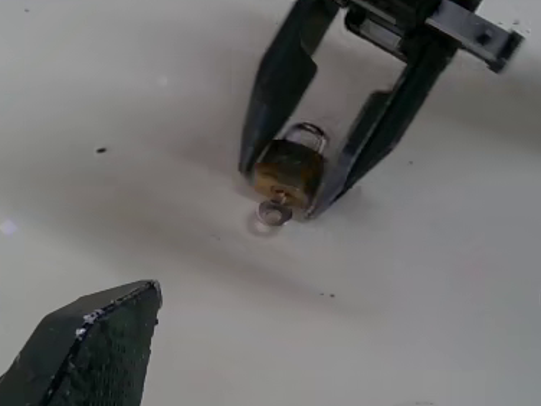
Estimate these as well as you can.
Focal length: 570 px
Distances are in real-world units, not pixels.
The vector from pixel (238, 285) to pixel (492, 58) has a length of 10.9 centimeters.
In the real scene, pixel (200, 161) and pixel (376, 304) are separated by 8.5 centimeters, point to point.
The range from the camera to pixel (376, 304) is 18.7 centimeters.
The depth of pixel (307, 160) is 20.9 centimeters.
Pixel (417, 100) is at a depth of 19.8 centimeters.
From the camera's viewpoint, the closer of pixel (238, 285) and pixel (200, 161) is pixel (238, 285).
